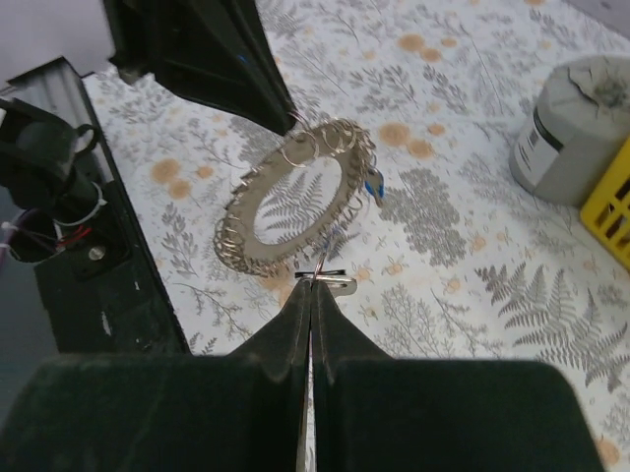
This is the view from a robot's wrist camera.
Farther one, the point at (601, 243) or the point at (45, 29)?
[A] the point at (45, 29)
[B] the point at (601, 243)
[A] the point at (45, 29)
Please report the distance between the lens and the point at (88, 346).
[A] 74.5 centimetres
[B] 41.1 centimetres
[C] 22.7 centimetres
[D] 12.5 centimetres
[B] 41.1 centimetres
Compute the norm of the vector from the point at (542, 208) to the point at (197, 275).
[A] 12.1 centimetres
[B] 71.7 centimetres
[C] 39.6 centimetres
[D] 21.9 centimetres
[C] 39.6 centimetres
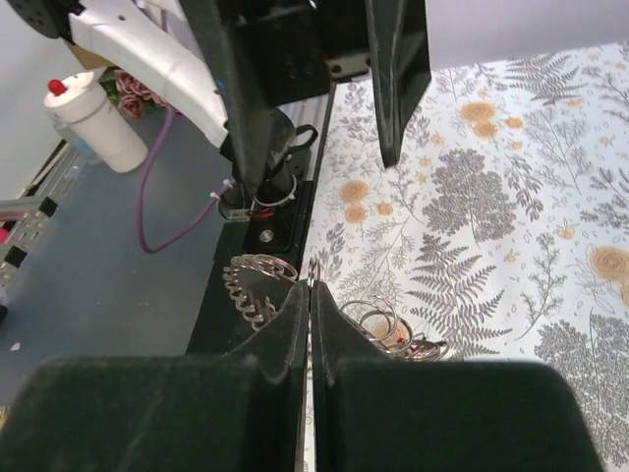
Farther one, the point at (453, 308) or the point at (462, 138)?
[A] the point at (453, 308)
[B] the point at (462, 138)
[B] the point at (462, 138)
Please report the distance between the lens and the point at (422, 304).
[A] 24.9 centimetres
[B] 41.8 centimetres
[B] 41.8 centimetres
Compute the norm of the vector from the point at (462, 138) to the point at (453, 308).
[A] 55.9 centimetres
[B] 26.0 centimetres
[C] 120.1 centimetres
[B] 26.0 centimetres
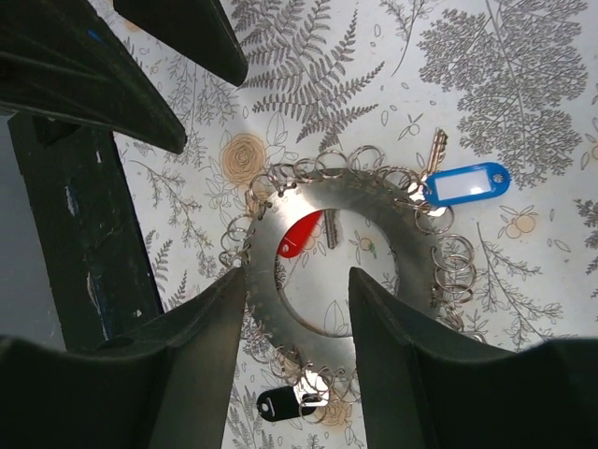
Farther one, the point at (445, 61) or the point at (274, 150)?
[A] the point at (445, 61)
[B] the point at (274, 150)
[B] the point at (274, 150)
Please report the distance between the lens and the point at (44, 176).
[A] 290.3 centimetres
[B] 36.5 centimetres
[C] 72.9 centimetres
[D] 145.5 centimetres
[B] 36.5 centimetres
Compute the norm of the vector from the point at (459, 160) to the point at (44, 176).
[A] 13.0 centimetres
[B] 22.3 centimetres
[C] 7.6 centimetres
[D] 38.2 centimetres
[D] 38.2 centimetres
